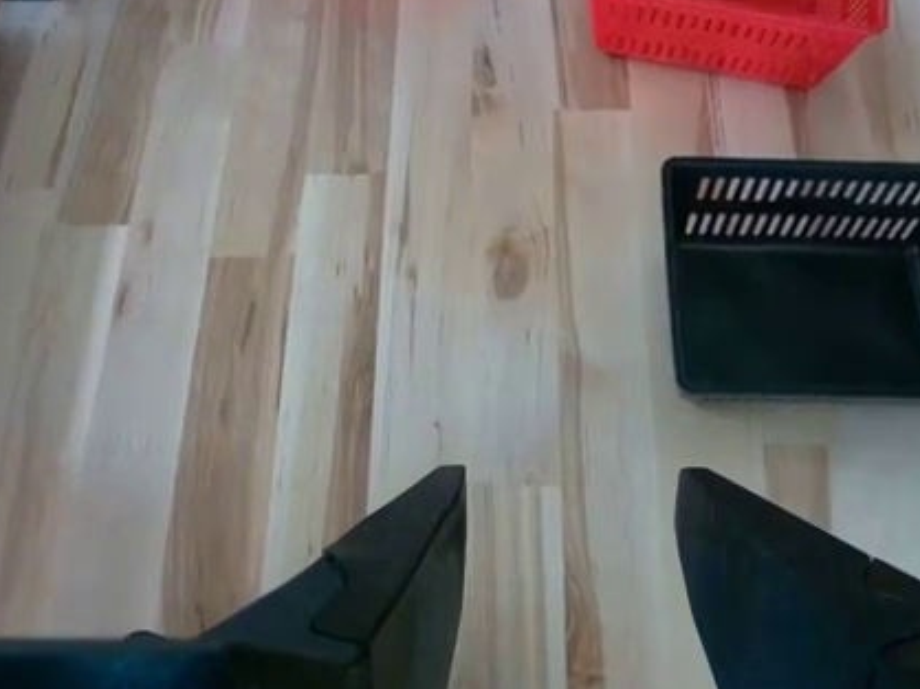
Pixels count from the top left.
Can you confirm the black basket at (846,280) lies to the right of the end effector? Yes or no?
yes

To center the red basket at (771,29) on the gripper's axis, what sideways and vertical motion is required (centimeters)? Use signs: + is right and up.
(11.6, 9.9)

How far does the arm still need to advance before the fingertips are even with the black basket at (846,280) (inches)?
10.5

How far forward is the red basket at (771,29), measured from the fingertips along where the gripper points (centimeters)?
30.2

